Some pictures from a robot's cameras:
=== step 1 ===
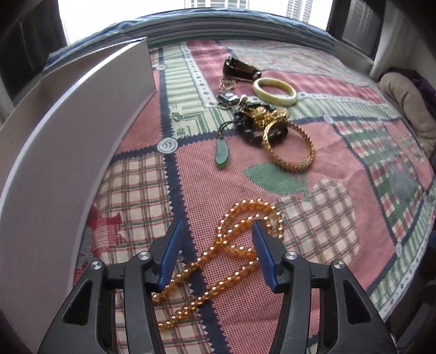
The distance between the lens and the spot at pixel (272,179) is 16 centimetres.
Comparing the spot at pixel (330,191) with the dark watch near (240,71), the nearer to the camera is the spot at pixel (330,191).
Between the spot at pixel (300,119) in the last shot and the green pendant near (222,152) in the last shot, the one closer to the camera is the green pendant near (222,152) in the last shot.
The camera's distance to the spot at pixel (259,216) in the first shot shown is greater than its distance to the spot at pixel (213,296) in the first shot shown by 3 centimetres.
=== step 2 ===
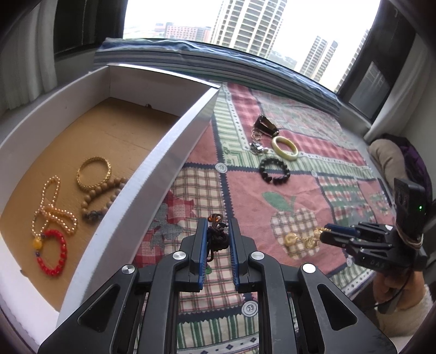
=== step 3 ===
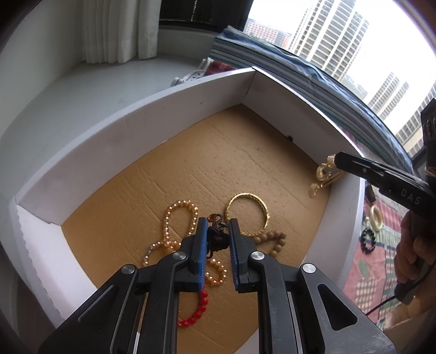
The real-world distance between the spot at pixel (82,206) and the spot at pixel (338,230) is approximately 36 centimetres.
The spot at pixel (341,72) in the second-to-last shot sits 63 centimetres from the camera.
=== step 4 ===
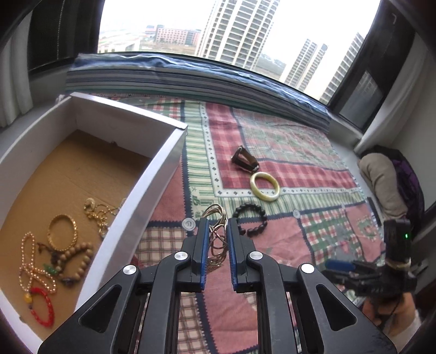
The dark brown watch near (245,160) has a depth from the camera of 38 centimetres.
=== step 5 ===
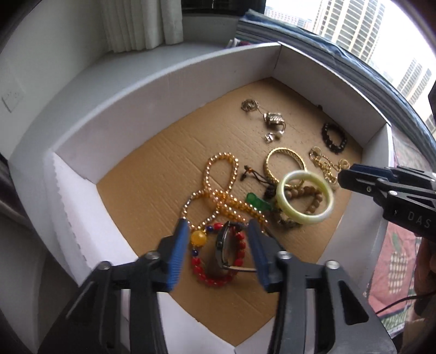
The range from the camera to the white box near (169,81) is 18 centimetres.
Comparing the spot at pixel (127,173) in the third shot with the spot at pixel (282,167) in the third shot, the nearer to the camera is the spot at pixel (127,173) in the third shot.
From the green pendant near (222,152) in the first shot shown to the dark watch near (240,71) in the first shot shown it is 18 centimetres.
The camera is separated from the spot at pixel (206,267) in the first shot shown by 12 centimetres.
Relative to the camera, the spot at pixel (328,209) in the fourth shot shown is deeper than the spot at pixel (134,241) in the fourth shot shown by 19 centimetres.
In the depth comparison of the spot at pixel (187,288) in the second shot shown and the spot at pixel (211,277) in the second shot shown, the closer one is the spot at pixel (187,288) in the second shot shown.
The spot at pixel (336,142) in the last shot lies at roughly 26 centimetres from the camera.
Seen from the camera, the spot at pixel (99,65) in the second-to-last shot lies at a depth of 34 centimetres.
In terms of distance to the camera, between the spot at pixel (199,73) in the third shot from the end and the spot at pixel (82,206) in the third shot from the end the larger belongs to the spot at pixel (199,73) in the third shot from the end.
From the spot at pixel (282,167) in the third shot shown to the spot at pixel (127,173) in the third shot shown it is 26 centimetres.
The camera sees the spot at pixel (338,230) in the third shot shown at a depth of 18 centimetres.
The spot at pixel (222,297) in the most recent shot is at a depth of 15 centimetres.
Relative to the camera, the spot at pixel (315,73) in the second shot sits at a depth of 66 centimetres.
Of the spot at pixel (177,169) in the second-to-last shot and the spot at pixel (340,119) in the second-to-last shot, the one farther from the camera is the spot at pixel (340,119) in the second-to-last shot.
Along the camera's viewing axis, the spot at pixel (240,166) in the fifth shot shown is 22 centimetres out.
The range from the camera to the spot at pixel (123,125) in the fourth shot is 27 centimetres.
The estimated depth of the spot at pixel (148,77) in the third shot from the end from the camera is 38 centimetres.
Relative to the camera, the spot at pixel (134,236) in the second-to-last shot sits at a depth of 19 centimetres.
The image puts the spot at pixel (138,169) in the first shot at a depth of 16 centimetres.
